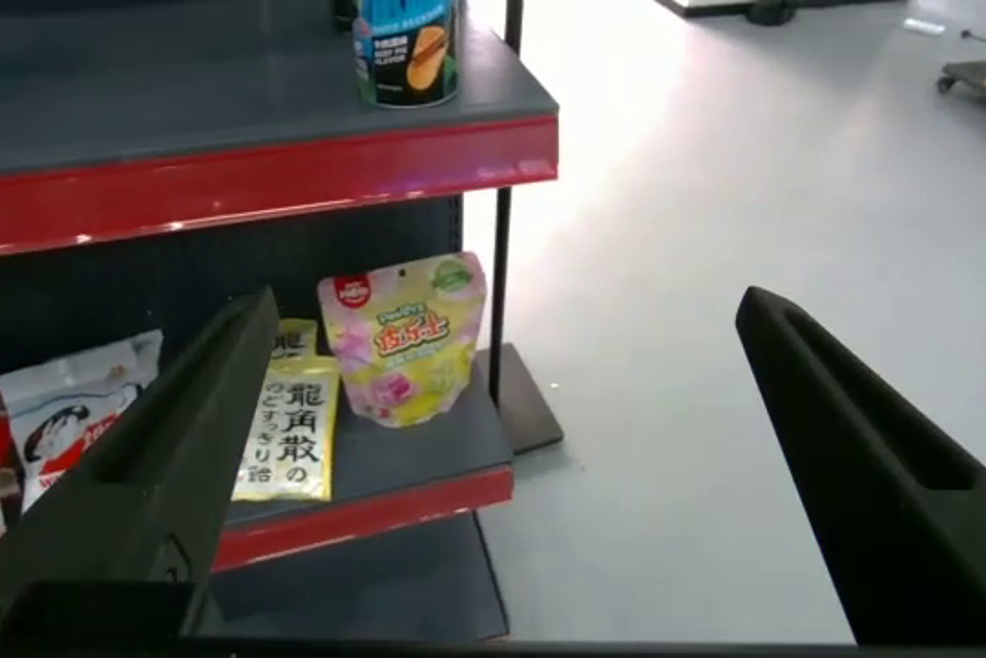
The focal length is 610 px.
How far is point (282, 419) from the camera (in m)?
0.702
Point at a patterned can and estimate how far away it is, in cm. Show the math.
Position in the image: (406, 28)
Opposite edges: (356, 53), (455, 53)
Size in pixels = 455 - 356 = 99 px
Real size ≈ 5.9 cm
Depth = focal length · real size / size in pixels = 610 · 5.9 / 99 = 36.4 cm
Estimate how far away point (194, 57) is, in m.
0.447
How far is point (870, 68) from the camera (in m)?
2.676
